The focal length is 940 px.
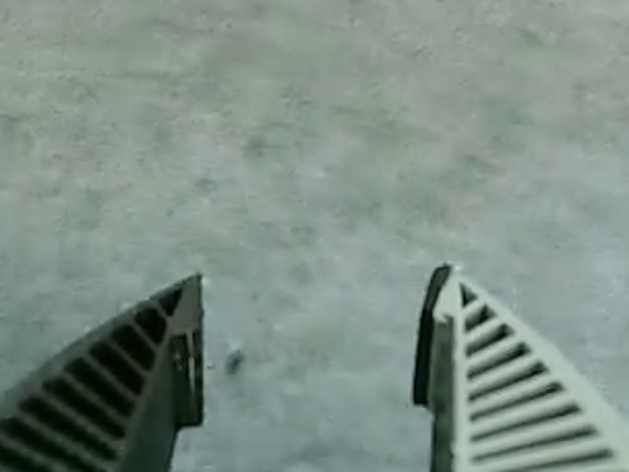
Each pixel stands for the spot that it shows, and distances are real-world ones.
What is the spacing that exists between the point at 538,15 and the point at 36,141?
0.137m

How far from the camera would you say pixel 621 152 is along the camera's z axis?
0.239 m

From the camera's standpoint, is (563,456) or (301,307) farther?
(301,307)

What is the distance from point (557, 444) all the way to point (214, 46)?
0.175m

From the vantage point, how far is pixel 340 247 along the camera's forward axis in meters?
0.231

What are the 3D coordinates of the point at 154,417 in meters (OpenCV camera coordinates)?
(-0.019, 0.022, 0.114)

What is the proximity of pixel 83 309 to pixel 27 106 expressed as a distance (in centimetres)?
6.0

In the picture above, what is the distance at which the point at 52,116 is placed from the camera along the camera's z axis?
0.245 meters

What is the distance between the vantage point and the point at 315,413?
21.8 centimetres

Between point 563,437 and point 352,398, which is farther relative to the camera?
point 352,398

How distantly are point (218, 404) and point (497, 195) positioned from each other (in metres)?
0.084

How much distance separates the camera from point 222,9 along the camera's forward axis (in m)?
0.255

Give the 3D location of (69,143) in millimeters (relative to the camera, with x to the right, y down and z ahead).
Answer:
(-64, -24, 242)

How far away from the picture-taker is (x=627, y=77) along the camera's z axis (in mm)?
246

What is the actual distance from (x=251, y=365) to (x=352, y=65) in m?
0.084

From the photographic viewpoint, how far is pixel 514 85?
24.6 cm

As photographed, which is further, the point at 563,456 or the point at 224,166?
the point at 224,166

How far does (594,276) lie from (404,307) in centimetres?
4.5

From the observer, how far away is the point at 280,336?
0.734 feet

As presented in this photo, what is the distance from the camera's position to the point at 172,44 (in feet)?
0.825

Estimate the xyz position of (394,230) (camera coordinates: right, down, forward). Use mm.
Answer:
(19, -1, 233)
